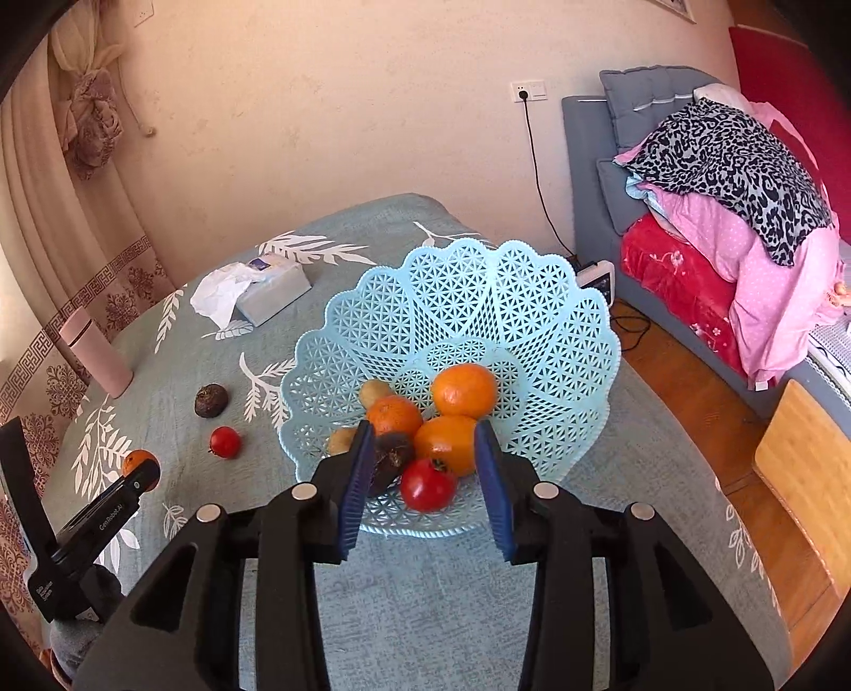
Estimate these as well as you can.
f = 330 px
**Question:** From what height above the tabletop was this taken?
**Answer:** The lens's height over the tabletop is 0.185 m.

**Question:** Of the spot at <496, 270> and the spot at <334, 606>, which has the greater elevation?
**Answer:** The one that's higher is the spot at <496, 270>.

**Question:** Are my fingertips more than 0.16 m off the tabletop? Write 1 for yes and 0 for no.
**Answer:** 0

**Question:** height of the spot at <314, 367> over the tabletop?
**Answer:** The spot at <314, 367> is 0.032 m above the tabletop.

